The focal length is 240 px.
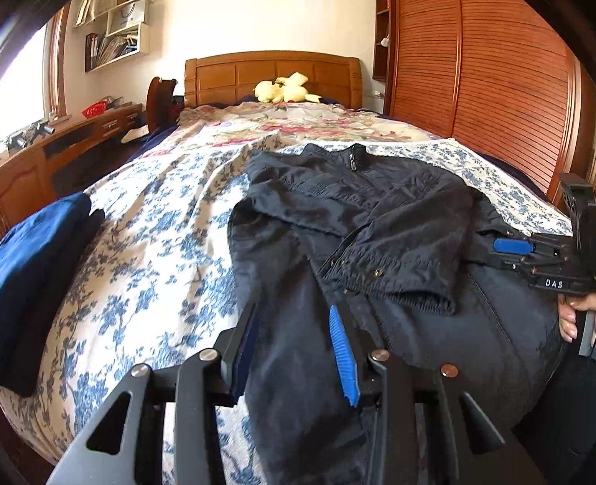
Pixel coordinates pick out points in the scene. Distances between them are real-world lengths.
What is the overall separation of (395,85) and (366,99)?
0.482 meters

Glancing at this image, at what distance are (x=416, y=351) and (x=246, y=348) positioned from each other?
13.0 cm

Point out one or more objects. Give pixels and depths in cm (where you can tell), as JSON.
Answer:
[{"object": "black zip jacket", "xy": [375, 232], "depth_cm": 26.6}, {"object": "wooden headboard", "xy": [271, 75], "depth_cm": 149.8}, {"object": "slatted wardrobe", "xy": [490, 90]}, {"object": "yellow plush toy", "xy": [282, 90], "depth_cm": 144.8}, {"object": "blue floral cover", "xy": [144, 263], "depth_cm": 25.3}]

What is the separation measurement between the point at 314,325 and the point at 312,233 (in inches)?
5.88

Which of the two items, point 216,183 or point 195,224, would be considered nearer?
point 195,224

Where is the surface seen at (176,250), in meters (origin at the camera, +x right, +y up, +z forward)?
(-0.158, -0.009, 0.277)

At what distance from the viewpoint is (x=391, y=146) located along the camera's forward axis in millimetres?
755

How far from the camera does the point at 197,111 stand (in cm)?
127.6

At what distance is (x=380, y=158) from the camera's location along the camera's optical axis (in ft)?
1.912

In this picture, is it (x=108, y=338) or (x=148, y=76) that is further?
(x=148, y=76)

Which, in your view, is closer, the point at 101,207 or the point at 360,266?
the point at 360,266

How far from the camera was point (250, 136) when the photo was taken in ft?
2.716

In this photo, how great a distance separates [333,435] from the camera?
10.1cm

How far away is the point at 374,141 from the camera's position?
2.660 feet

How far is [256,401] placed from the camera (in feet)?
0.365

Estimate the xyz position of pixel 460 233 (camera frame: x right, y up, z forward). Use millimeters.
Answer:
(215, 14, 257)

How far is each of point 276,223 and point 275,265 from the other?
0.092 m

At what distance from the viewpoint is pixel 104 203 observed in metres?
0.399
